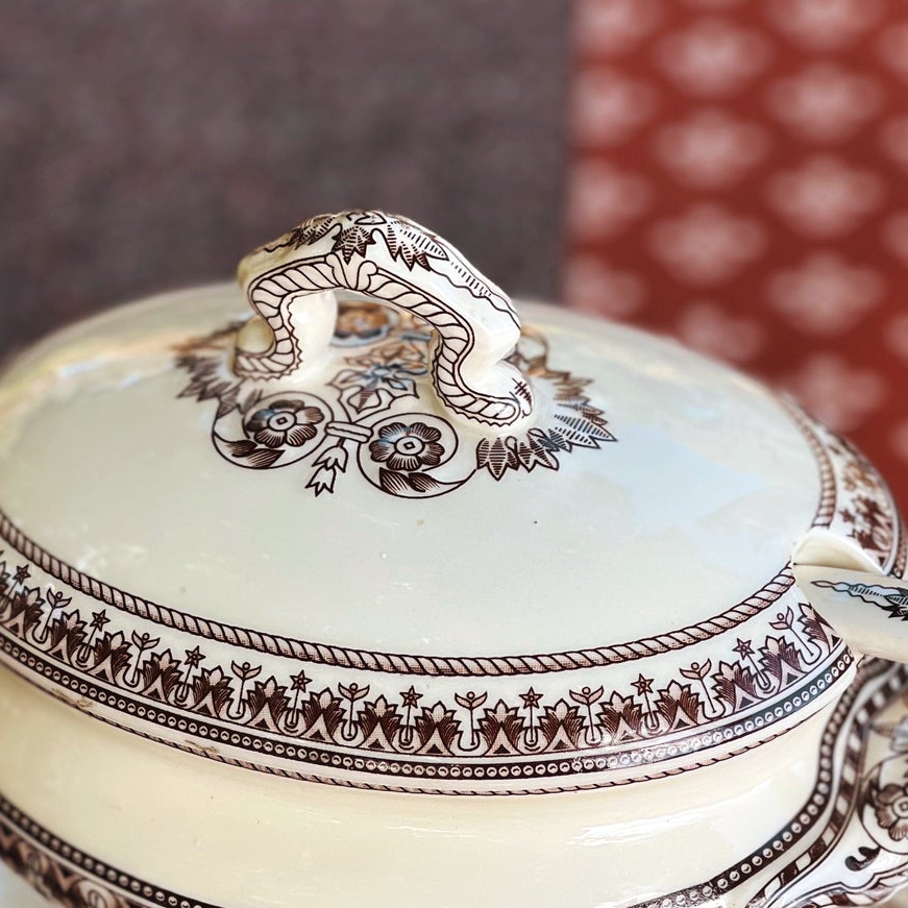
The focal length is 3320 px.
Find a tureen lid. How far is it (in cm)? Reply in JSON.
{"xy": [391, 525], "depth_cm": 50.1}
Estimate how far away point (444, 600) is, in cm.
49.6
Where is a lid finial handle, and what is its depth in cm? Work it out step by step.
Position in the image: (383, 278)
Edge pixels: (239, 266), (513, 350)
Apparent size = sqrt((513 - 239)^2 + (350 - 266)^2) = 287 px
True size: about 4.4 cm
Depth = focal length * true size / apparent size = 3320 * 4.4 / 287 = 50.9 cm
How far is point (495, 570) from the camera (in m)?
0.498
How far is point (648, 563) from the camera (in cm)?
50.3
